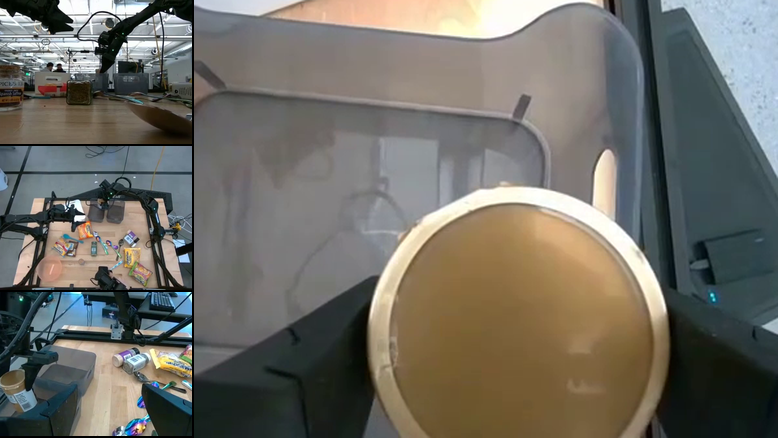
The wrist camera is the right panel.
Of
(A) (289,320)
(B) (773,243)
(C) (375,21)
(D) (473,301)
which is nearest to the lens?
(D) (473,301)

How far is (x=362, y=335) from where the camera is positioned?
81 millimetres

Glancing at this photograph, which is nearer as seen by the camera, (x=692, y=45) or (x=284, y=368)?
(x=284, y=368)

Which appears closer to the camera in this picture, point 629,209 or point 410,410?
point 410,410

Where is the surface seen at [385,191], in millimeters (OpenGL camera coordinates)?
(-48, 13, -197)

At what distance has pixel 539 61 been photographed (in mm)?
216

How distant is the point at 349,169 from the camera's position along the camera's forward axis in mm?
197

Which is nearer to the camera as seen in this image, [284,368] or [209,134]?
[284,368]

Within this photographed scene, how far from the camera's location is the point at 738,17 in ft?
3.724

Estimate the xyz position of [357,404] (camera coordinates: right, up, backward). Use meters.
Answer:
(-0.025, -0.036, -0.080)

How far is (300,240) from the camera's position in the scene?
19.0cm

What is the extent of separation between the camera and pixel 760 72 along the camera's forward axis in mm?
1115

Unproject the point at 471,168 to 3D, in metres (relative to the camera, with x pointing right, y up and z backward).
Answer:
(-0.007, 0.024, -0.203)

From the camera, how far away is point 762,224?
56.3 centimetres

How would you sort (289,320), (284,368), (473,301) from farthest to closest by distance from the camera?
(289,320)
(473,301)
(284,368)

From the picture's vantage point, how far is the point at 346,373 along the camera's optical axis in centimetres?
7.4

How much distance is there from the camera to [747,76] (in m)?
1.108

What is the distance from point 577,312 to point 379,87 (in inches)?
6.52

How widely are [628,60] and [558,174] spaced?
67 mm

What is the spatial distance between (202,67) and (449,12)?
12.6 cm

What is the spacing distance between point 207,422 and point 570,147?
192mm

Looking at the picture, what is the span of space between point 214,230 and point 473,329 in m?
0.164

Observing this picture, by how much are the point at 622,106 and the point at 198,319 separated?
8.78 inches
